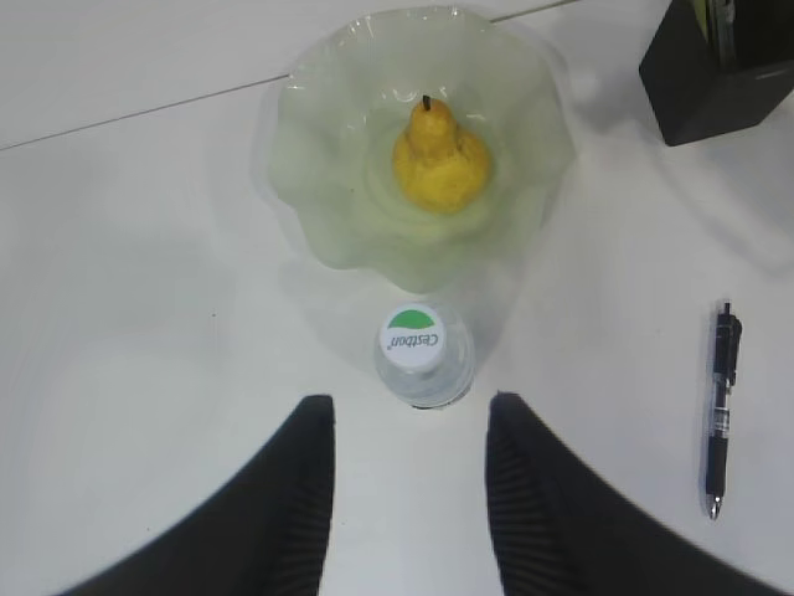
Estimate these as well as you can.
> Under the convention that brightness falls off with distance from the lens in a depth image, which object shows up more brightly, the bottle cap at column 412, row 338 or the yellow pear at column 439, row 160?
The bottle cap.
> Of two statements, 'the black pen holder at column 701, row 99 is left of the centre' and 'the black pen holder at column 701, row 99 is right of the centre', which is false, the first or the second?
The first.
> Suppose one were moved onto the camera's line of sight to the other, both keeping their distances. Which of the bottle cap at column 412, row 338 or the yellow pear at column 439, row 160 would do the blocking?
The bottle cap.
